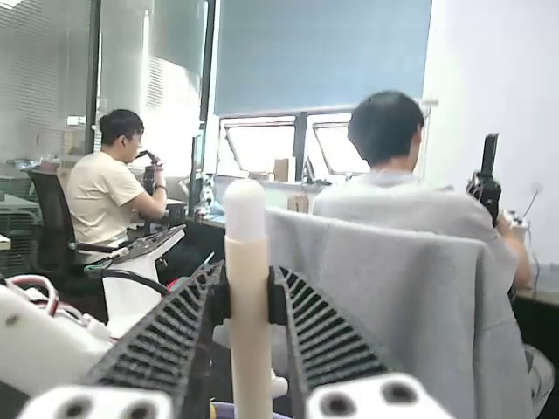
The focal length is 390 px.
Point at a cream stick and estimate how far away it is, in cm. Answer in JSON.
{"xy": [246, 263], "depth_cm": 12.5}
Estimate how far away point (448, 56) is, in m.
2.258
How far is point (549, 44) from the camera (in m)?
1.902
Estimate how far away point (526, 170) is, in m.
1.968
